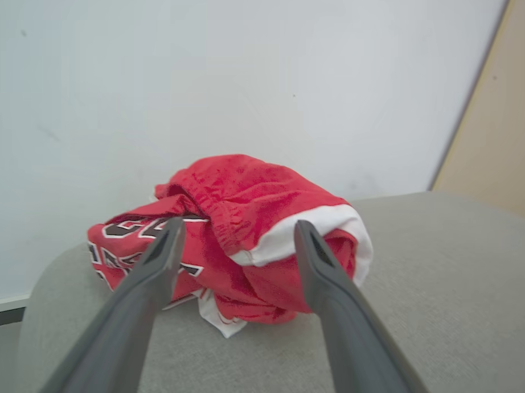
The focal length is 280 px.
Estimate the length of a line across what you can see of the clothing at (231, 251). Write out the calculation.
True size ≈ 16.2 cm
Opposite edges: (187, 168), (270, 323)
Size in pixels = √((270 − 187)² + (323 − 168)²) = 176 px
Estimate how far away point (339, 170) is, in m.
0.881
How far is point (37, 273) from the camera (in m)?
0.603
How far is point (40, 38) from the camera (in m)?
0.436
